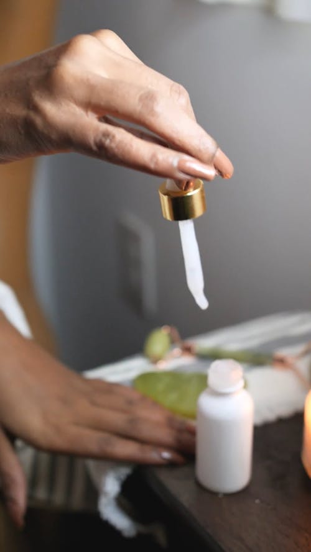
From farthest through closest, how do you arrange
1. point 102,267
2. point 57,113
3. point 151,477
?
point 102,267
point 151,477
point 57,113

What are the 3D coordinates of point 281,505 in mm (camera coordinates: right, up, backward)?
(103, -188, -542)

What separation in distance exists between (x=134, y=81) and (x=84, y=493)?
0.54 m

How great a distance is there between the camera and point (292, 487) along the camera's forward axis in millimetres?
563

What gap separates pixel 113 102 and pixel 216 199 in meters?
0.63

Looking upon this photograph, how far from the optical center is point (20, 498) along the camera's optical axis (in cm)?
67

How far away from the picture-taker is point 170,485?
0.58 m

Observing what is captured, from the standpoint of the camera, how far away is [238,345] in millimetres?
809

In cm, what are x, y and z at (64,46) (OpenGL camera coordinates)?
(-5, 14, -39)

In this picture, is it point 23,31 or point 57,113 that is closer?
point 57,113

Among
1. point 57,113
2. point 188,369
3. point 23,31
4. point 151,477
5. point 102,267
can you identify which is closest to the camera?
point 57,113

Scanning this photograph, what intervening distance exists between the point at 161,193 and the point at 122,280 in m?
1.00

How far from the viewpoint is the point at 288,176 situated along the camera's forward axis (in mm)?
933

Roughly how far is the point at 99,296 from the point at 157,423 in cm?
90

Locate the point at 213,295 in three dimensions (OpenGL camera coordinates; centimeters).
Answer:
(9, -3, -107)

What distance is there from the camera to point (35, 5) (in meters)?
1.12

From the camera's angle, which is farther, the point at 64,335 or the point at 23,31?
the point at 64,335

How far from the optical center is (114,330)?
150cm

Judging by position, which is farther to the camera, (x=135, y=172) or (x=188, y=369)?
(x=135, y=172)

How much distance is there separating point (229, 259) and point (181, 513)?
1.87 feet

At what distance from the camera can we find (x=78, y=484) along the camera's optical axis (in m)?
0.77

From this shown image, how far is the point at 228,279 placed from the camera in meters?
1.08

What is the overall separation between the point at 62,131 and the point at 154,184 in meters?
0.81
